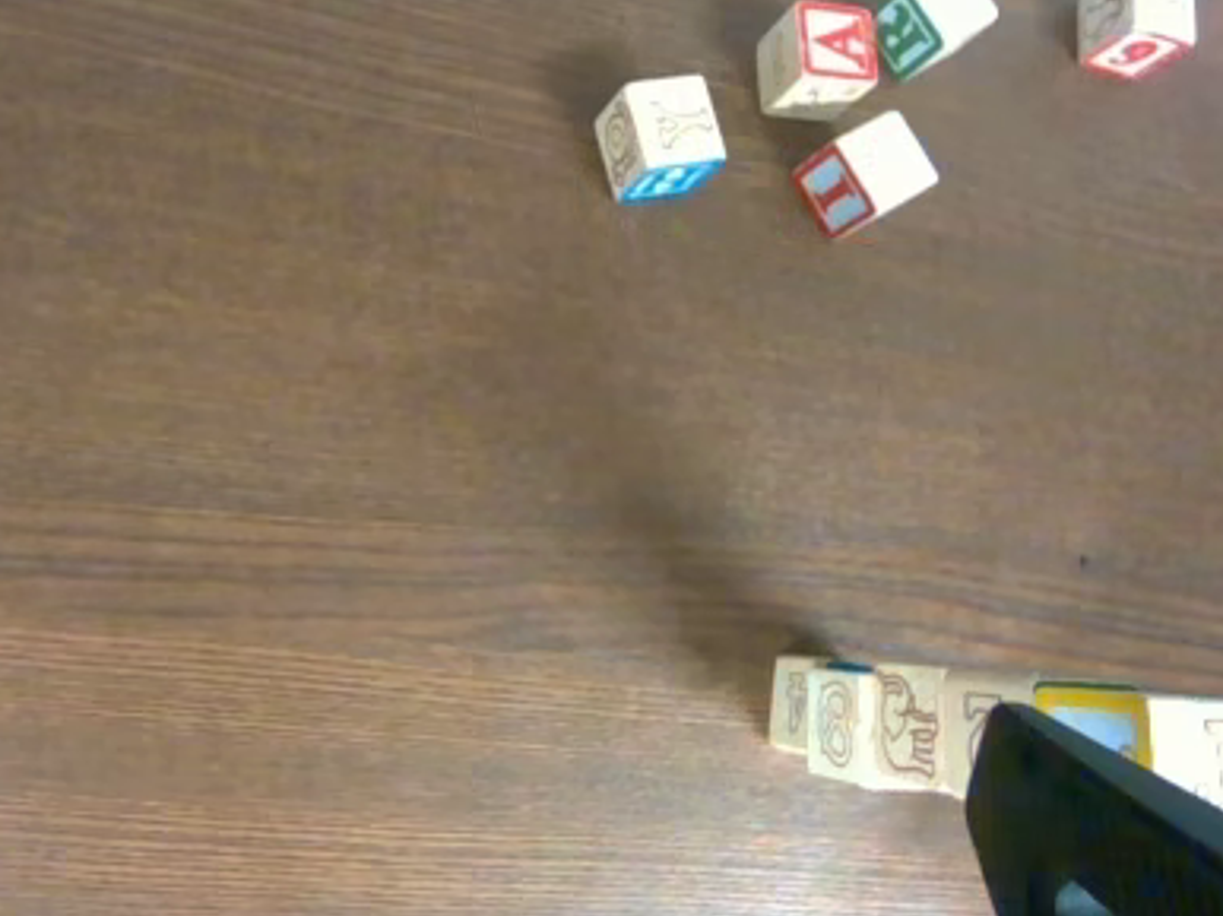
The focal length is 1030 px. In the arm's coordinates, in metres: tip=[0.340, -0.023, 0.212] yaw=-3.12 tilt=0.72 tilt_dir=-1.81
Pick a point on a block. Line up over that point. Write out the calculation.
Block: at (657, 122)
Where the gripper would land: (300, 685)
Offset right in the picture: about 0.105 m
Offset up in the picture: about 0.181 m
Picture right, in the arm's axes = (cos(yaw), sin(yaw)) = (cos(-3.12), sin(-3.12)) = (-1.000, -0.022)
Picture up, in the arm's axes = (-sin(yaw), cos(yaw)) = (0.022, -1.000)
Move = offset right * picture right + offset up * picture up = 0.105 * (-1.000, -0.022) + 0.181 * (0.022, -1.000) = (-0.101, -0.183) m
Goal = tip + move = (0.340, -0.023) + (-0.101, -0.183) = (0.239, -0.206) m
Distance to move = sqrt((-0.101)^2 + (-0.183)^2) = 0.209 m
Lined up before the move (within 0.02 m)? 0.209 >= 0.02, so no
